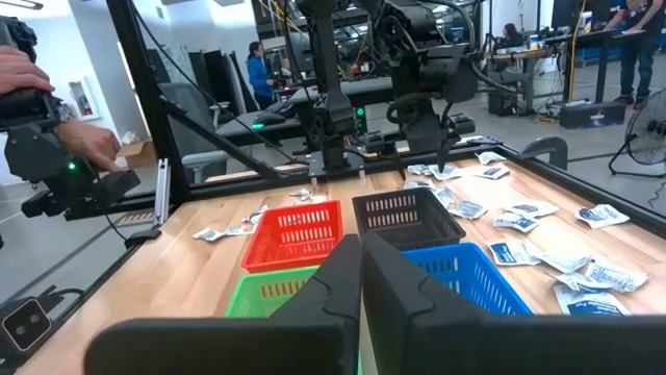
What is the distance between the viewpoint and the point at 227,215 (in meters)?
0.665

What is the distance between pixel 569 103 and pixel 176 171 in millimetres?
3535

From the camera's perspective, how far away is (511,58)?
10.022 feet

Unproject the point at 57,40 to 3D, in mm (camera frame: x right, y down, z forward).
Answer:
(-2694, -1461, 3281)

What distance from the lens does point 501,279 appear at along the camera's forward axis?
28.5cm

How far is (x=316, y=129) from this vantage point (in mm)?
724

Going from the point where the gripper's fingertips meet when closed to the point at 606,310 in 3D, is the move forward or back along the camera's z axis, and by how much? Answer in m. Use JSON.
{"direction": "forward", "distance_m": 0.190}

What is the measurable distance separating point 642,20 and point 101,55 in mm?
5069

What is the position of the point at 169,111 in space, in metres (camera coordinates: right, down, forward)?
(-0.337, -0.159, 0.695)

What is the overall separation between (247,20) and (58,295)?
3.485 m

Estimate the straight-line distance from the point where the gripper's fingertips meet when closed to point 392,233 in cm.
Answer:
38.2

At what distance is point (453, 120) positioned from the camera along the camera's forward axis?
544mm

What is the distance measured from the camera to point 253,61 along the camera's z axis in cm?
322.3

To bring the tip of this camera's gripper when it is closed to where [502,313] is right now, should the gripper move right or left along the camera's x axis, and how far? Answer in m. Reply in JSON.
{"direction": "right", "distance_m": 0.132}

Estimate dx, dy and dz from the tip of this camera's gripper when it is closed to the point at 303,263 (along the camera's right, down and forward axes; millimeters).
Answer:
(-41, 59, 247)

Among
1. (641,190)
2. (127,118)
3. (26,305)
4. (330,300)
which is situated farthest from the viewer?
(127,118)

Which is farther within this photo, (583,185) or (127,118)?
(127,118)

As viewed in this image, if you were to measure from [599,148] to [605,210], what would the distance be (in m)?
2.630

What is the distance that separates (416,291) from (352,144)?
697mm

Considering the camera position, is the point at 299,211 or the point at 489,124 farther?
the point at 489,124

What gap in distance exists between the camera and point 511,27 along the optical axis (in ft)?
11.082

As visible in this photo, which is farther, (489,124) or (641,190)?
(489,124)

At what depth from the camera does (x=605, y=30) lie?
2.945 metres

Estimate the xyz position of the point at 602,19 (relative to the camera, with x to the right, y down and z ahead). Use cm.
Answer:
(238.0, -149.5, 294.6)

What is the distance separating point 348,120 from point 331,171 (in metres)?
0.116

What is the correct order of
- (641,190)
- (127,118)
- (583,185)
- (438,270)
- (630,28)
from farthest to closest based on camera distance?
(127,118)
(630,28)
(641,190)
(583,185)
(438,270)

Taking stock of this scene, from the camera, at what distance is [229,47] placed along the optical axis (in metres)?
3.444
